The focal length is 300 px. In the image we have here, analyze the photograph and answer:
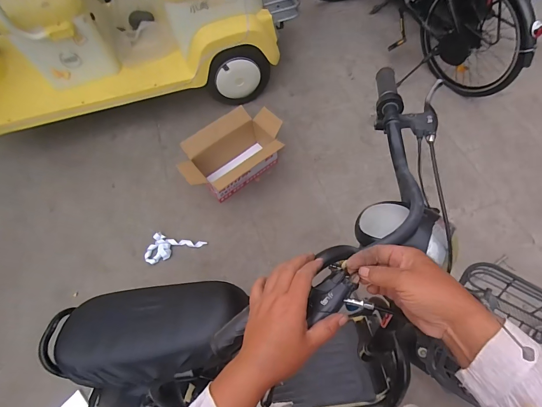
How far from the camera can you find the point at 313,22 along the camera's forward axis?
2.398 meters

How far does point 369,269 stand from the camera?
359 millimetres

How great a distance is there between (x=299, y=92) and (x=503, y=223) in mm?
1390

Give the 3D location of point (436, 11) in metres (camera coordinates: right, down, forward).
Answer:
(0.969, -1.124, 1.758)

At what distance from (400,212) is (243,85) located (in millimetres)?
1583

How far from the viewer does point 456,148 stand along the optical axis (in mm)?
1785

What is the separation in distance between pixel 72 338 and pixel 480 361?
2.674 ft

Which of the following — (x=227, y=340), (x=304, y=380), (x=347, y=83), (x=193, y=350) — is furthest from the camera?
(x=347, y=83)

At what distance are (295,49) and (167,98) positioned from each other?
3.242ft

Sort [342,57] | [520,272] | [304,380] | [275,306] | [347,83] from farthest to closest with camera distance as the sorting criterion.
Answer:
[342,57] → [347,83] → [520,272] → [304,380] → [275,306]

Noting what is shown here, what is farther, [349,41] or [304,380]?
[349,41]

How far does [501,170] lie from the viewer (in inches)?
61.44

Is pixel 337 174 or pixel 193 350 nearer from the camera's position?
pixel 193 350

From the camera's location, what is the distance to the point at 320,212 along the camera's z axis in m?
1.598

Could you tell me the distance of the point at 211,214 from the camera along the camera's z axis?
1630mm

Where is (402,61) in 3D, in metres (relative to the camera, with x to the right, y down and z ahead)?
(0.974, -1.047, 2.220)

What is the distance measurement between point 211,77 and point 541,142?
76.90 inches

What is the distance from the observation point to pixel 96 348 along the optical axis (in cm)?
67.7

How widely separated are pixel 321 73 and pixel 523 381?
6.806ft

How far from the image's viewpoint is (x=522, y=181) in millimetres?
1517

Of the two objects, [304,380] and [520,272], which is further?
[520,272]

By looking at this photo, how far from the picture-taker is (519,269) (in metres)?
1.448

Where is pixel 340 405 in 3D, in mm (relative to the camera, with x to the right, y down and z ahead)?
(203, 587, 871)
